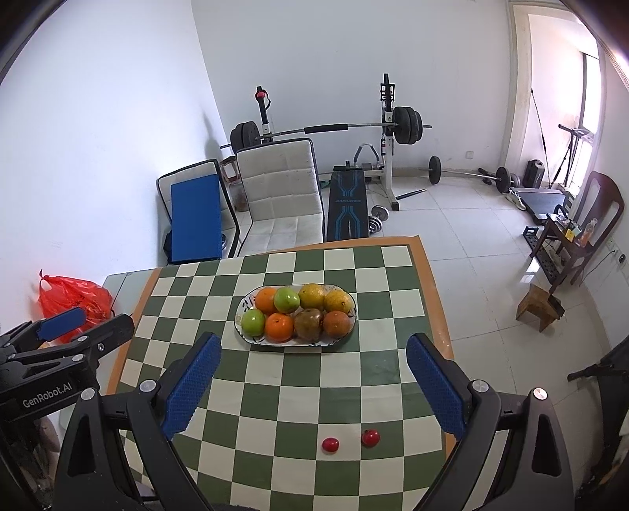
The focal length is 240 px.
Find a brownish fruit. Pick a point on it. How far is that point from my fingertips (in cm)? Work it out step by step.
Where the fingertips would meet: at (314, 333), depth ≈ 12.9 cm
Brownish fruit: at (337, 325), depth ≈ 45.1 cm
Forward = object depth - fingertip depth = 45.1 - 12.9 = 32.2 cm
Right of the fingertips ≈ 4.6 cm
Down from the fingertips ≈ 7.5 cm
Straight-line distance = sqrt(forward^2 + right^2 + down^2) = sqrt(32.2^2 + 4.6^2 + 7.5^2) = 33.4 cm
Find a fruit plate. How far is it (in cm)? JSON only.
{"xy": [245, 304], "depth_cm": 56.8}
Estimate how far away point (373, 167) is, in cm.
212.4
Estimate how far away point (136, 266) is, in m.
0.981
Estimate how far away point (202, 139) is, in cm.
160.9
